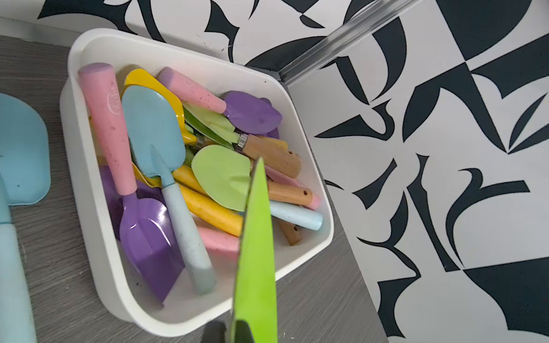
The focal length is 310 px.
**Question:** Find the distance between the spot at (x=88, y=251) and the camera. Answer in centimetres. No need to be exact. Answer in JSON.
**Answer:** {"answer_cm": 23}

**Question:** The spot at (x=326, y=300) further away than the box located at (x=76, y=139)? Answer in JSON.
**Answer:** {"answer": true}

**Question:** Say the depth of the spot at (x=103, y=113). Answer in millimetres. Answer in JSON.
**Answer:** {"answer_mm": 216}

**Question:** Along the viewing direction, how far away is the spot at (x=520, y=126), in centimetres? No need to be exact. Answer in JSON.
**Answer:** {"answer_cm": 59}

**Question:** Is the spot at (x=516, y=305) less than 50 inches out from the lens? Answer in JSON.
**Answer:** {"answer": true}

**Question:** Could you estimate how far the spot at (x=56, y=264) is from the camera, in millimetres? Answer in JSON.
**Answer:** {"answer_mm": 224}

